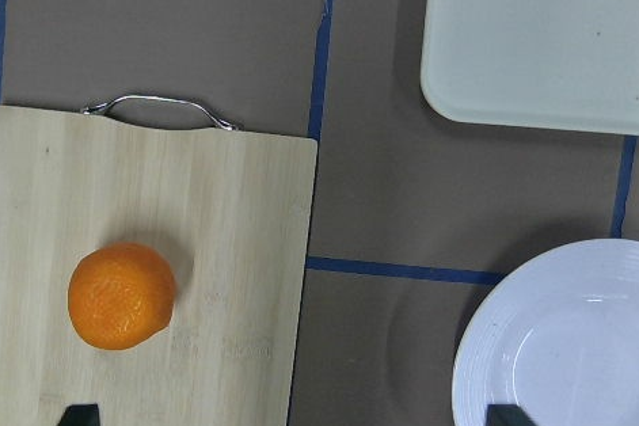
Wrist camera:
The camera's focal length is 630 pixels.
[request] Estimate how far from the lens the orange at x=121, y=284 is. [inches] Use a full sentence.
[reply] The camera sees the orange at x=121, y=284 at a depth of 16.0 in.
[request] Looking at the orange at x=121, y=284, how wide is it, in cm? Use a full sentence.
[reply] To grasp the orange at x=121, y=284, the gripper must open about 6.9 cm.
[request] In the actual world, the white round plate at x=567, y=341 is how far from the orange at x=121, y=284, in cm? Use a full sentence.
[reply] The straight-line distance between the white round plate at x=567, y=341 and the orange at x=121, y=284 is 34.1 cm.
